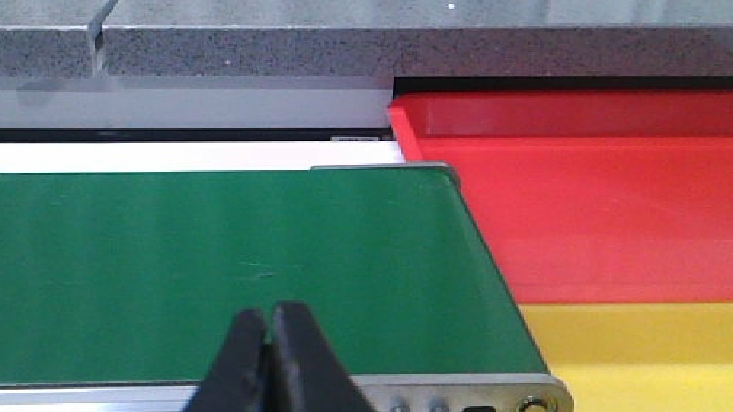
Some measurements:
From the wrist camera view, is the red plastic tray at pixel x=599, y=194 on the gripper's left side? No
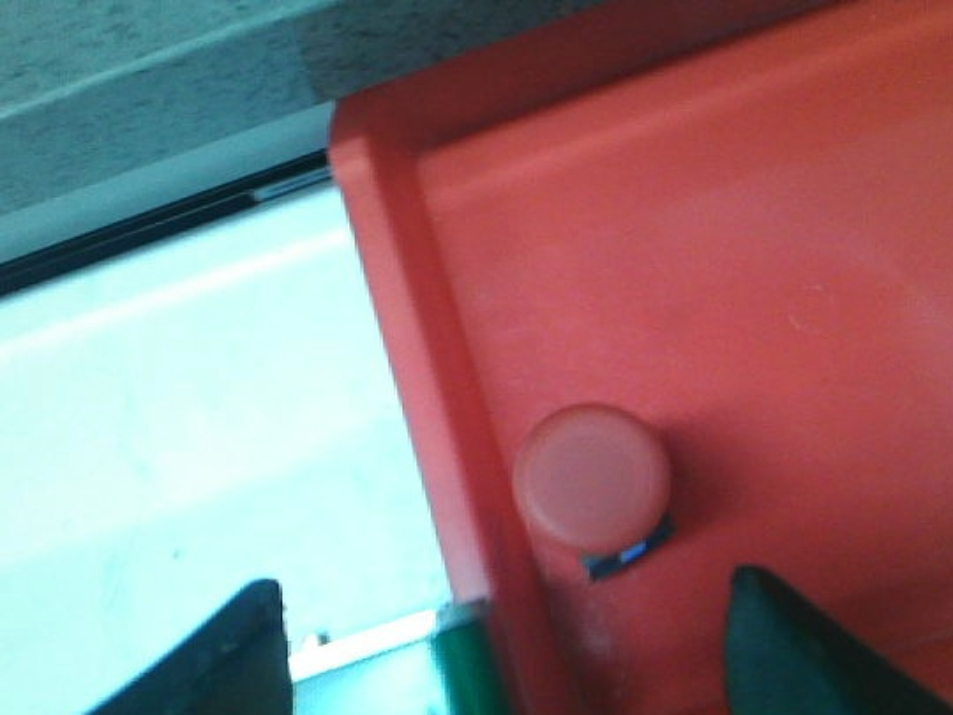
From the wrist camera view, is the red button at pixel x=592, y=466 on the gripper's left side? No
